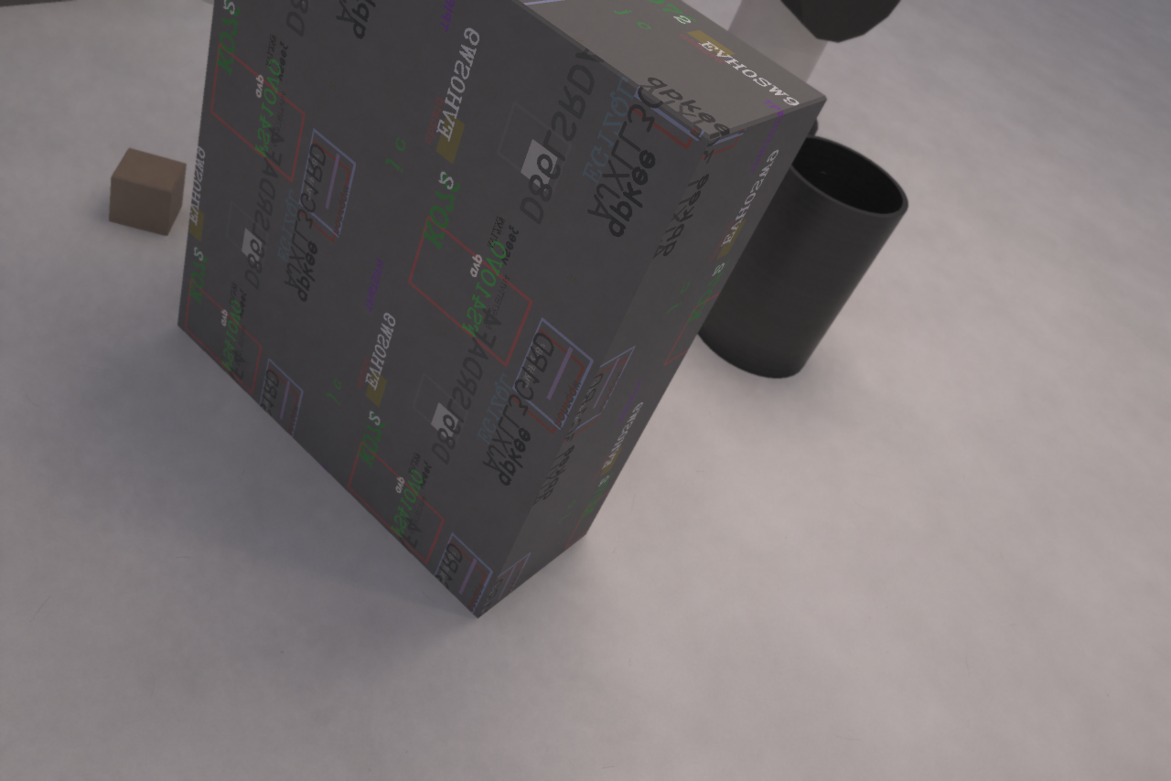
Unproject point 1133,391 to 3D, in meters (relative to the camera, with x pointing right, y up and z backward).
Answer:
(0.359, -0.001, -0.659)

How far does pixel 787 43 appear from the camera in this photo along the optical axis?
0.655 meters

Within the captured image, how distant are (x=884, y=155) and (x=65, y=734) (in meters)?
0.710

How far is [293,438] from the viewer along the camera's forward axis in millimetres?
385

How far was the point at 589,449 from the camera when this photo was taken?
1.059 ft

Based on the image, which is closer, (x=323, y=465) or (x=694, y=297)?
(x=694, y=297)

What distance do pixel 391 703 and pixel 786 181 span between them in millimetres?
291

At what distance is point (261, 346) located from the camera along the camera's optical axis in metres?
0.374

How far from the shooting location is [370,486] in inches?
14.33

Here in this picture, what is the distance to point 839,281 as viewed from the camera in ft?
1.592

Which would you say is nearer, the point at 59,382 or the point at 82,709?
the point at 82,709

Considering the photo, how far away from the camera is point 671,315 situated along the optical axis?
297mm

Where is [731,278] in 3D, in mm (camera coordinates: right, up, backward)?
(73, 56, -505)

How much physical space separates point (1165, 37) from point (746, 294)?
1.457m

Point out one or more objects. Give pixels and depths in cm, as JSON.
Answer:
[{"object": "mug", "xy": [803, 259], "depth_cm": 47.6}]

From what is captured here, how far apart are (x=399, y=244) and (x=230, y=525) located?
119 mm

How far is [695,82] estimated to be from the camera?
0.251m

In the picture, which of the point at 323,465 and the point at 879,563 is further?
the point at 879,563
